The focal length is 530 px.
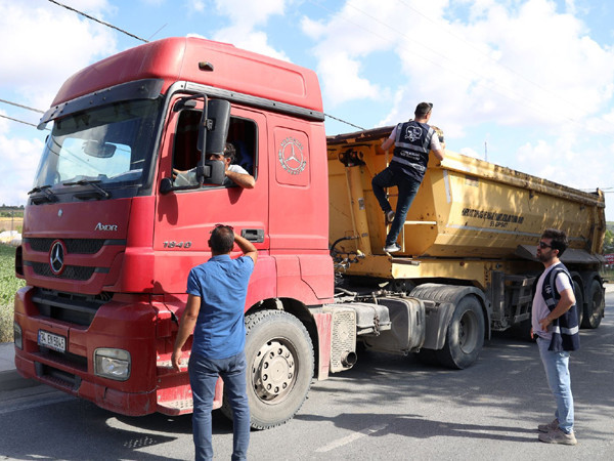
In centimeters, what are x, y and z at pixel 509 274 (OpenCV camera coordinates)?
(328, 70, 862)

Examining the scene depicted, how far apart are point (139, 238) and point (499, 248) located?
240 inches

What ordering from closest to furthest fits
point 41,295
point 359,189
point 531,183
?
1. point 41,295
2. point 359,189
3. point 531,183

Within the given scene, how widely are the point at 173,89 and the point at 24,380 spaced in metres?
3.78

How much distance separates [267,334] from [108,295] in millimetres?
1278

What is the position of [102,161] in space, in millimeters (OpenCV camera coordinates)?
(-1631, -552, 4271)

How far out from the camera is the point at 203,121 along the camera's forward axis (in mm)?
3879

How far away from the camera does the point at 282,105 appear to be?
488cm

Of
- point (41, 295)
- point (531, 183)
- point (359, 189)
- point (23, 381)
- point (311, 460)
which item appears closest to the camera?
point (311, 460)

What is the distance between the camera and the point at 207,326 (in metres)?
3.46

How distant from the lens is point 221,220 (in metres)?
4.30

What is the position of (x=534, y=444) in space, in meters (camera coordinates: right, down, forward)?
(1.86, 1.74, 4.34)

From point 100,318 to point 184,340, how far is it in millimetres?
799

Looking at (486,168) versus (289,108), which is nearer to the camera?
(289,108)

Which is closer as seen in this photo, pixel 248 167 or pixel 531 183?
pixel 248 167

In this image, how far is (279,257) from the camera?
4.72 meters

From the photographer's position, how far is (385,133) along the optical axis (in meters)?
6.55

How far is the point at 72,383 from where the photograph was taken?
13.7 feet

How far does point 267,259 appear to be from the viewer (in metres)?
4.58

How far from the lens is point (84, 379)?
158 inches

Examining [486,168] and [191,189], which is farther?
[486,168]

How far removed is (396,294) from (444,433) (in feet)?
7.62

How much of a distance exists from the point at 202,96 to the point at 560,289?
325 cm
